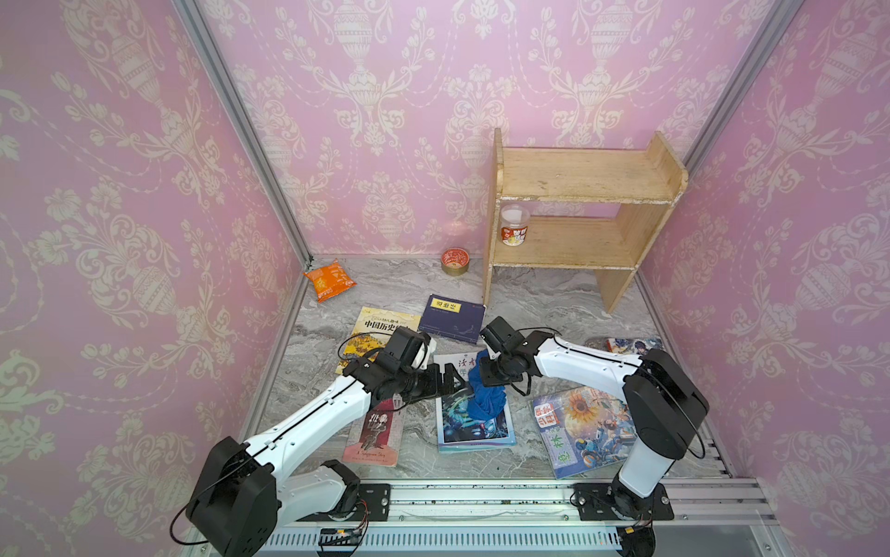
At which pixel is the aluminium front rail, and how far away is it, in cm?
(486, 519), 72.9 cm
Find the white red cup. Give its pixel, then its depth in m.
(515, 219), 0.945 m
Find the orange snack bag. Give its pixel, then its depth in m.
(329, 281), 1.117 m
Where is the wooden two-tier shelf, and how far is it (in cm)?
(645, 183), 79.1 cm
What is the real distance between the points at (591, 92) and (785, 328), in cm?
68.0
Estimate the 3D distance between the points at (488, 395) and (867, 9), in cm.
98.0
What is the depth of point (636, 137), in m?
0.935
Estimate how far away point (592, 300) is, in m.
1.113
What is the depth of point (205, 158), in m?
0.782
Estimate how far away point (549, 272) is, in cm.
119.4
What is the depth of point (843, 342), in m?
0.609
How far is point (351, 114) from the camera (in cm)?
89.5
